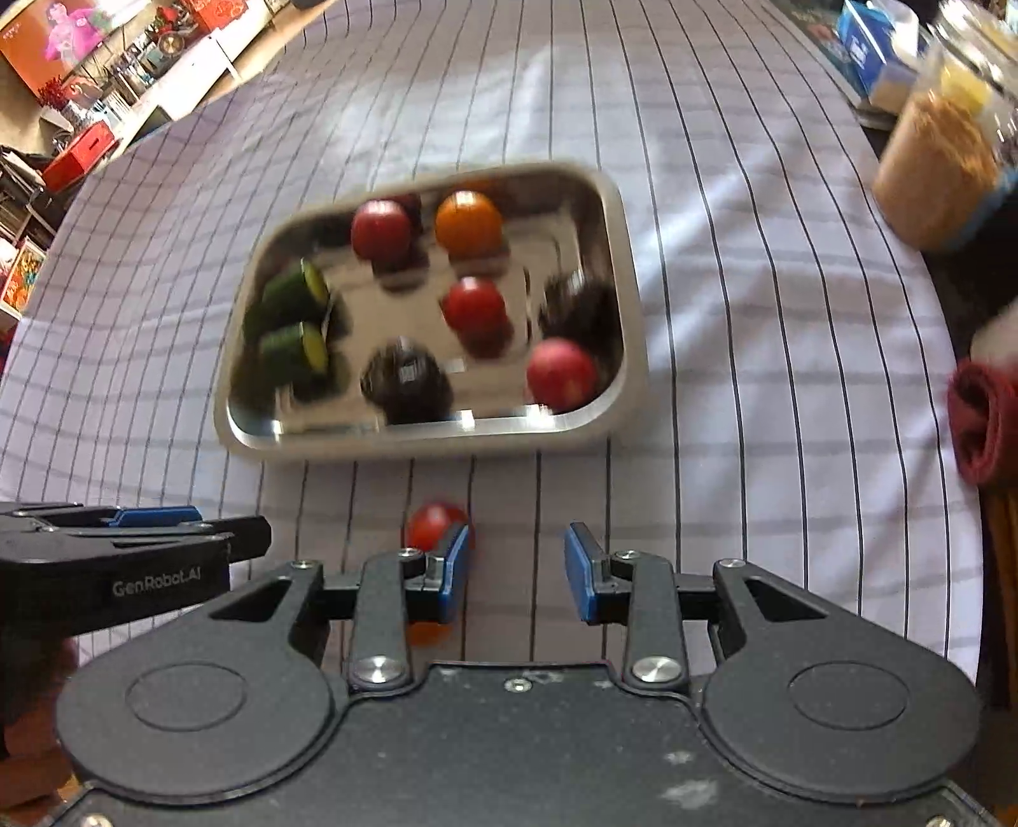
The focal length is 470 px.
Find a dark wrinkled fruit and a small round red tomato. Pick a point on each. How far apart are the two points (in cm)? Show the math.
Dark wrinkled fruit: pixel (404, 380), depth ≈ 24.5 cm
Small round red tomato: pixel (471, 305), depth ≈ 25.4 cm
Offset across the image ≈ 5.4 cm
Depth offset = 25.4 − 24.5 = 0.9 cm
Straight-line distance = √(offset across the image² + depth offset²) = √(5.4² + 0.9²) = 5.5 cm
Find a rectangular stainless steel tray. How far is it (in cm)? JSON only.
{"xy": [564, 216], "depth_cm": 28.5}
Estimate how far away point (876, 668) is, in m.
0.05
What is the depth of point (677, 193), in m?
0.29
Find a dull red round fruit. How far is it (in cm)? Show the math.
Location: (560, 369)
Edges: (526, 375), (597, 375)
Size in the image = 597 − 526 = 71 px
Actual size ≈ 3.5 cm
Depth = focal length × actual size / size in the image = 470 × 3.5 / 71 = 23.2 cm
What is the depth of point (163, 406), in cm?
30.7
